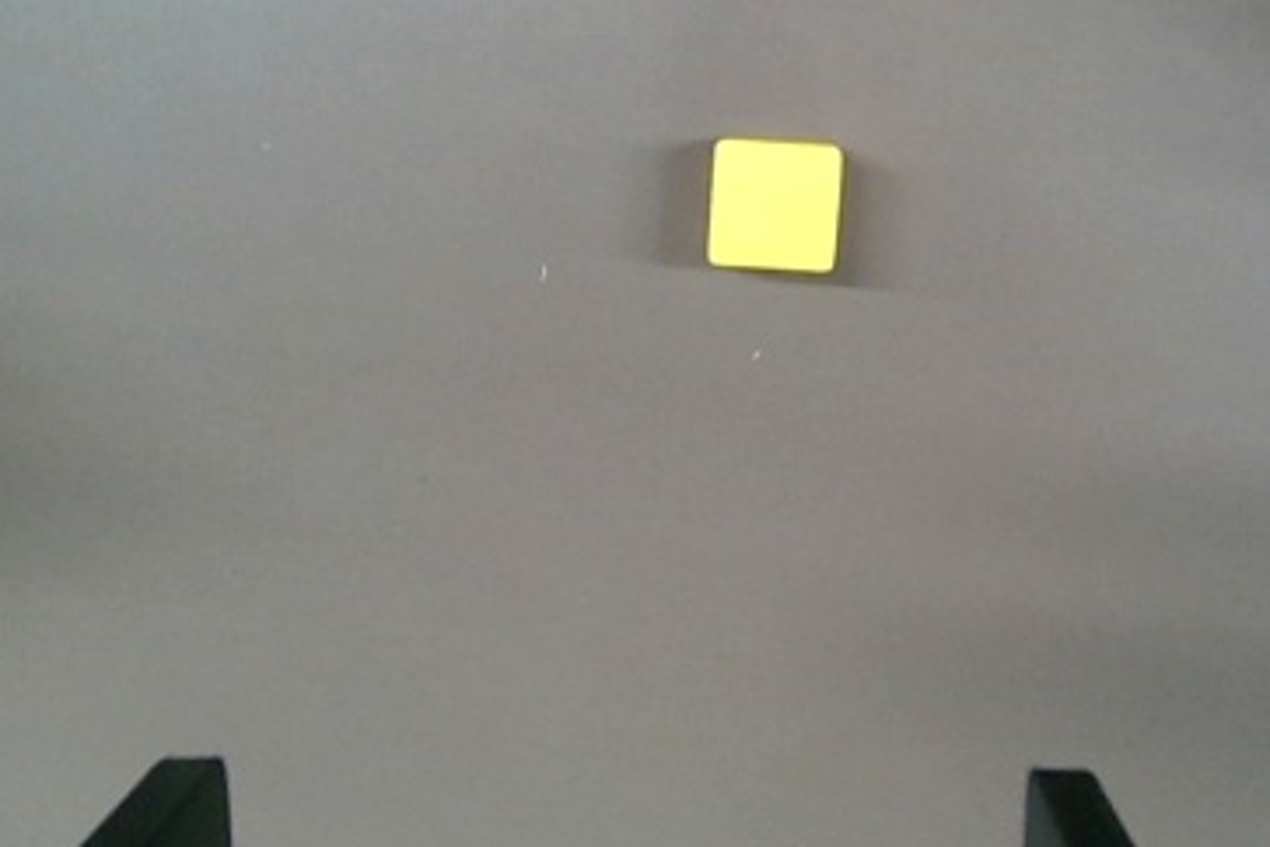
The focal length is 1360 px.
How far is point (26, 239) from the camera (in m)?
0.590
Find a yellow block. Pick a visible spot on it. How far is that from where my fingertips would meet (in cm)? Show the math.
Where the fingertips would meet: at (640, 803), depth: about 16.4 cm
Yellow block: at (778, 190), depth: about 52.9 cm
Ahead = object depth - fingertip depth = 52.9 - 16.4 = 36.5 cm
Right of the fingertips: about 3.0 cm
Down from the fingertips: about -10.6 cm
Straight-line distance = sqrt(ahead^2 + right^2 + down^2) = sqrt(36.5^2 + 3.0^2 + (-10.6)^2) = 38.1 cm
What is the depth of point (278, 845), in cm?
62.9
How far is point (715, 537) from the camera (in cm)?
59.9
